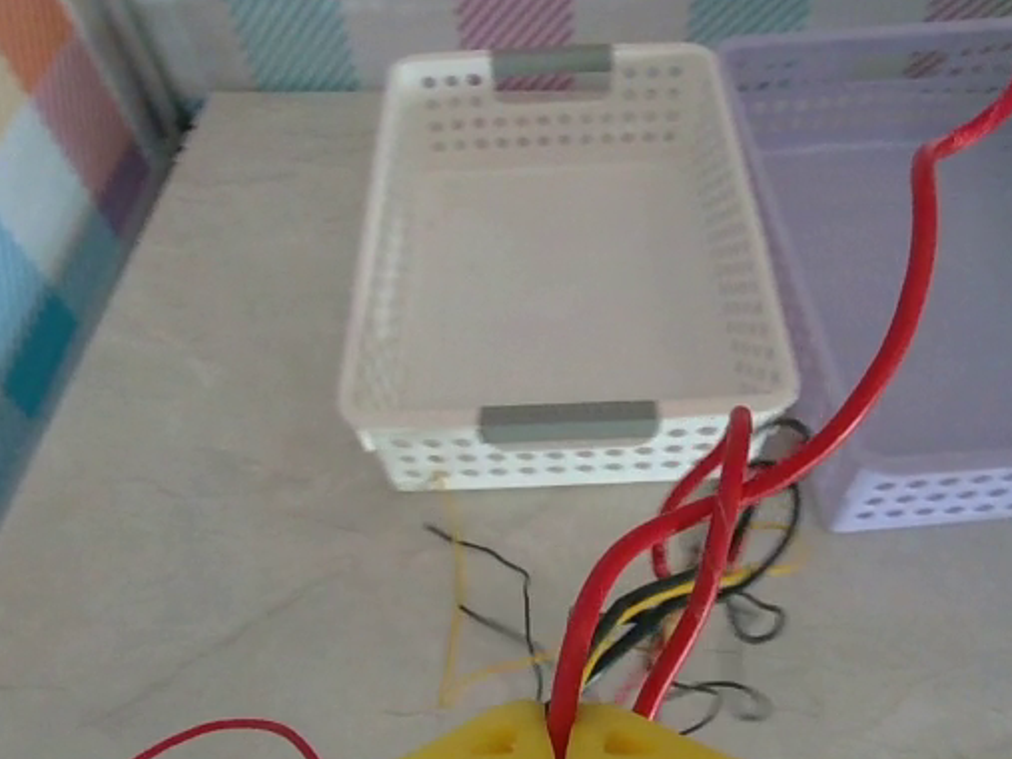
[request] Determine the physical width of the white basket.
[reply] 209 millimeters
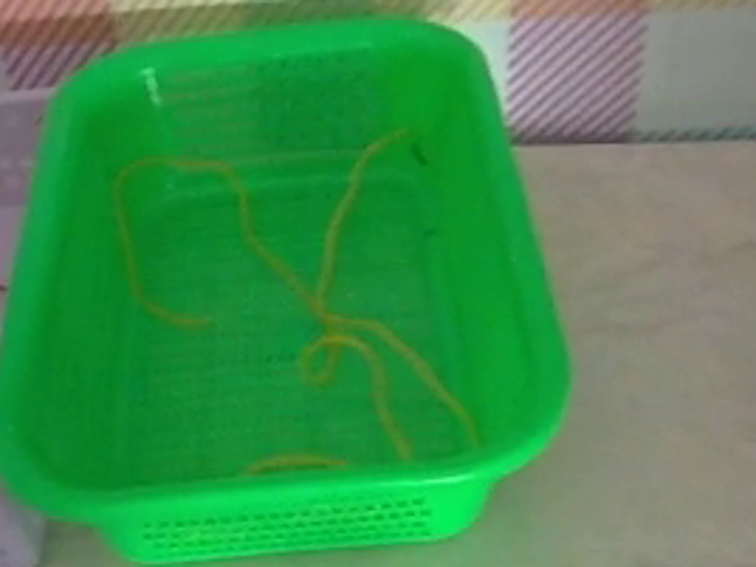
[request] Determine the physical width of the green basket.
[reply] 265 millimeters
